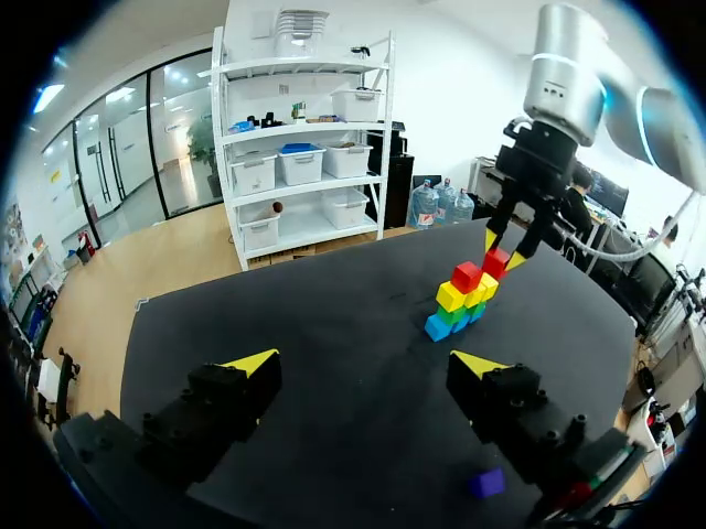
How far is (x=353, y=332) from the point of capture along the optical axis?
1.136ft

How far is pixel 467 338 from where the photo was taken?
0.338m

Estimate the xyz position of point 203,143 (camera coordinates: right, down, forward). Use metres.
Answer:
(-2.007, -1.578, 2.083)

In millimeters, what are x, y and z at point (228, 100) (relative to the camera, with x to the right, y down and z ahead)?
(-994, -1247, 1157)

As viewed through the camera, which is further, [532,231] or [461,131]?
[461,131]

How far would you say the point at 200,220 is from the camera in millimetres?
2231

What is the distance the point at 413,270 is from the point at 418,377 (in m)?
0.242

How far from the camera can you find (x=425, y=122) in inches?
74.34

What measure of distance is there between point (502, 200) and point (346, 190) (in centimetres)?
171.3

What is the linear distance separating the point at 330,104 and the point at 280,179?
0.769 meters

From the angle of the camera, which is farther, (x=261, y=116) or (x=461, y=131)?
(x=461, y=131)

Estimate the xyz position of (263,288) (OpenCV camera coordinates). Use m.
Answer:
(-0.190, 0.036, 0.411)

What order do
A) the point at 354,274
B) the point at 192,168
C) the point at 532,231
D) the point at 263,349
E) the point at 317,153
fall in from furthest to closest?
the point at 192,168
the point at 317,153
the point at 354,274
the point at 263,349
the point at 532,231

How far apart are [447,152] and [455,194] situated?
2.026 ft

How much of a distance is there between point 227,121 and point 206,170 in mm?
1491

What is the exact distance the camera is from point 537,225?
21.9 centimetres

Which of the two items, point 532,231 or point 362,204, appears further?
point 362,204

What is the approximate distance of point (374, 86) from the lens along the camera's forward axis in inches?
52.23

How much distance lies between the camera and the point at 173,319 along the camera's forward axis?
32.1 cm

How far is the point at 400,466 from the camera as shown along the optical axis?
7.38 inches

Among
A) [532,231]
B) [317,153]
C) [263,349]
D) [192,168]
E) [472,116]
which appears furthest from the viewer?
[192,168]

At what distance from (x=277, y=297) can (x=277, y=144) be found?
62.86 inches

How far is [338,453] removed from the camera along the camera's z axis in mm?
200
